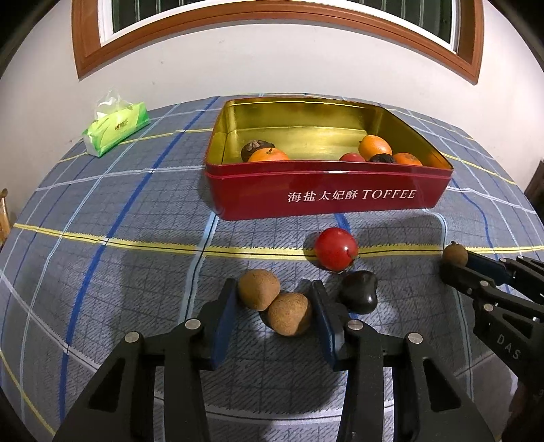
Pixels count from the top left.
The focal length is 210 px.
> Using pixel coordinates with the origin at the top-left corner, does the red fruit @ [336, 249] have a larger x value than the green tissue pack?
yes
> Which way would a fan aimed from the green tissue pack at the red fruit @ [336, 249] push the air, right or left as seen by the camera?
right
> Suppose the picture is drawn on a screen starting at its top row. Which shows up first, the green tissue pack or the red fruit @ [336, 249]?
the green tissue pack
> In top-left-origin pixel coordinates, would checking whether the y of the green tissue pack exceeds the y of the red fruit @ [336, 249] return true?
no
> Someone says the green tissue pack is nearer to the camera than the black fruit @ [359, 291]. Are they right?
no
